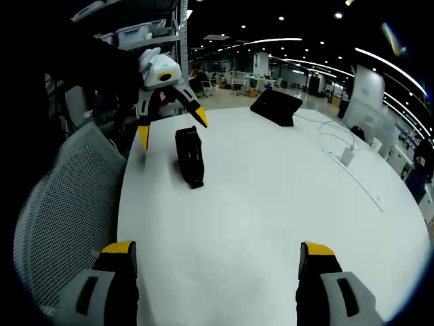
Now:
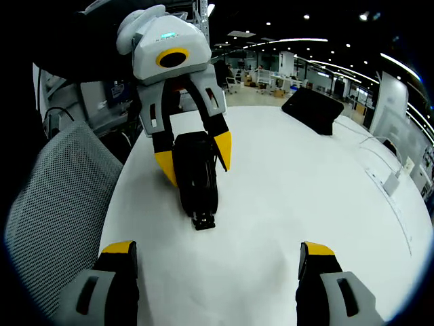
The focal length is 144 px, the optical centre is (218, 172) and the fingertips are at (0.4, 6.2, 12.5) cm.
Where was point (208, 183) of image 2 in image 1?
[198, 157]
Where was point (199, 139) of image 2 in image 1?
[190, 131]
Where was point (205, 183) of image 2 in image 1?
[196, 157]
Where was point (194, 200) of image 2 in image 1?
[189, 168]
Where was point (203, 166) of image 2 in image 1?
[196, 146]
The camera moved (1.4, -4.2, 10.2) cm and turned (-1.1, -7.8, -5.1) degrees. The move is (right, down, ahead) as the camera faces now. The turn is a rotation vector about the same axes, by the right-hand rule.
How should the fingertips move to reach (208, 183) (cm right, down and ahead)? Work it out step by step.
Match in image 1: (198, 157)
Lens distortion: small
Without the rotation = (198, 157) rotated by (1.1, 7.8, 5.1) degrees = (219, 154)
Parallax in y = 154 − 183 = -29 px
Pixels from centre = 154 − 172 = -18 px
Depth = (focal length × move down − pixels from centre × move ahead) / parallax = (144 × (-4.2) − (-18) × 10.2) / (-29) = (-604.8 − (-183.6)) / (-29) = -421.2 / (-29) = 14.5 cm
Right of the camera = (x − centre x) × depth / focal length = (208 − 218) × 14.5 / 144 = -1.0 cm
Down from the camera = (y − centre y) × depth / focal length = (183 − 172) × 14.5 / 144 = 1.1 cm
From the fingertips = (right, down, depth) − fingertips = (-1.0, 1.1, 14.5) − (0.4, 6.2, 12.5) = (-1.4, -5.1, 2.0) cm
Is that point where the fingertips would close? no
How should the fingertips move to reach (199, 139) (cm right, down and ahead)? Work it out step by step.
Match in image 1: (190, 131)
Lens distortion: small
Without the rotation = (190, 131) rotated by (1.1, 7.8, 5.1) degrees = (214, 127)
Parallax in x = 214 − 199 = 15 px
Pixels from centre = 214 − 218 = -4 px
Depth = (focal length × move right − pixels from centre × move ahead) / parallax = (144 × 1.4 − (-4) × 10.2) / 15 = (201.6 − (-40.8)) / 15 = 242.4 / 15 = 16.2 cm
Right of the camera = (x − centre x) × depth / focal length = (199 − 218) × 16.2 / 144 = -2.1 cm
Down from the camera = (y − centre y) × depth / focal length = (139 − 172) × 16.2 / 144 = -3.7 cm
From the fingertips = (right, down, depth) − fingertips = (-2.1, -3.7, 16.2) − (0.4, 6.2, 12.5) = (-2.5, -9.9, 3.7) cm
Is that point where the fingertips would close? no
